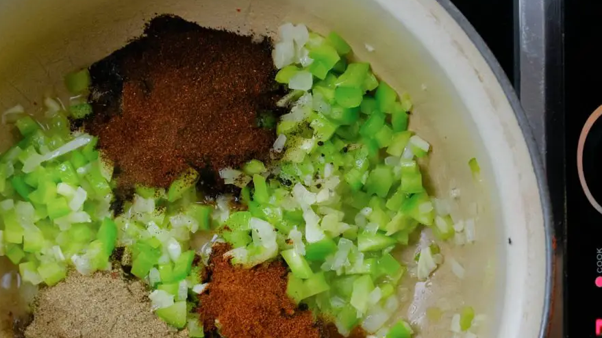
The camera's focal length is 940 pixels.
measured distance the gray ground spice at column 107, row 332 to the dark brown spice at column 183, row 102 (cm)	10.4
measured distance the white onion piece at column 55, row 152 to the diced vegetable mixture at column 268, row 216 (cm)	9.8
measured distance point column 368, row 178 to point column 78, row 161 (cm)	12.7
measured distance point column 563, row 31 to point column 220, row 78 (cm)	14.7
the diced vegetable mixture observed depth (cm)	40.9
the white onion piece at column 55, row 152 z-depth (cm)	41.4
